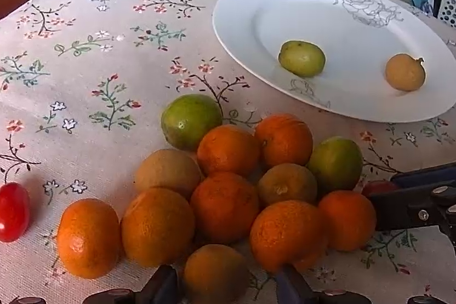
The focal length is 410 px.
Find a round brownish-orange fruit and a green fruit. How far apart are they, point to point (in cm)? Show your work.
Round brownish-orange fruit: pixel (223, 201), depth ≈ 17.4 cm
Green fruit: pixel (190, 115), depth ≈ 20.7 cm
Gap in the image plane ≈ 4.5 cm
Depth gap = 20.7 − 17.4 = 3.3 cm
Total distance = √(gap in the image plane² + depth gap²) = √(4.5² + 3.3²) = 5.6 cm
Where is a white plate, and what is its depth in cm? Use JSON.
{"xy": [360, 28], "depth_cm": 32.7}
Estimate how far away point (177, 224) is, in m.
0.161
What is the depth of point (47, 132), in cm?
21.6
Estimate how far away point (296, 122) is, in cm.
20.7
